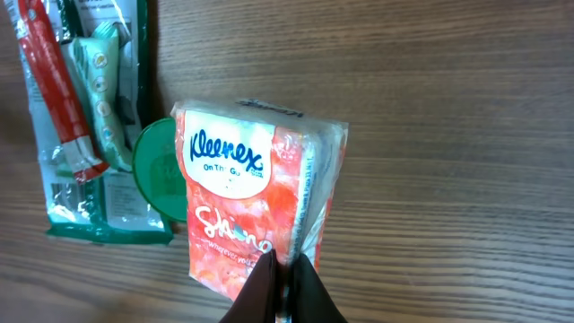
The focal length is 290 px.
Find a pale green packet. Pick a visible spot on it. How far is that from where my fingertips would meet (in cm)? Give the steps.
Where the fingertips would meet: at (283, 267), depth ≈ 9.5 cm
Pale green packet: at (96, 49), depth ≈ 22.4 cm
Forward = object depth − fingertip depth = 22.4 − 9.5 = 12.9 cm
Right of the fingertips ≈ -14.6 cm
Down from the fingertips ≈ -12.1 cm
Distance = √(forward² + right² + down²) = √(12.9² + (-14.6)² + (-12.1)²) = 22.9 cm
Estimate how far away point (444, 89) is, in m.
0.203
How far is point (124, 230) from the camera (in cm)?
28.7
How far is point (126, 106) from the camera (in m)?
0.243
